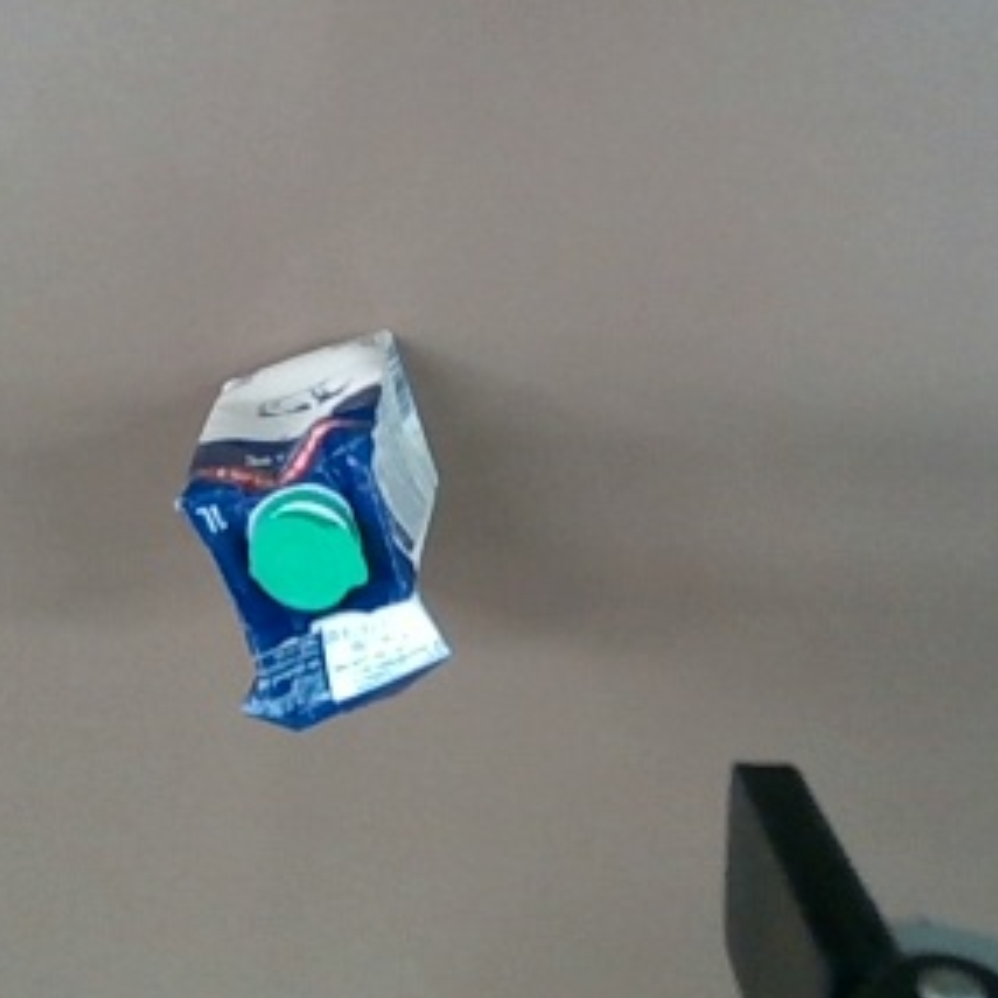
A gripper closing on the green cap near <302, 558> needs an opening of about 3.2 cm.
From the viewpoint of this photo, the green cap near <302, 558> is 38.1 cm away.
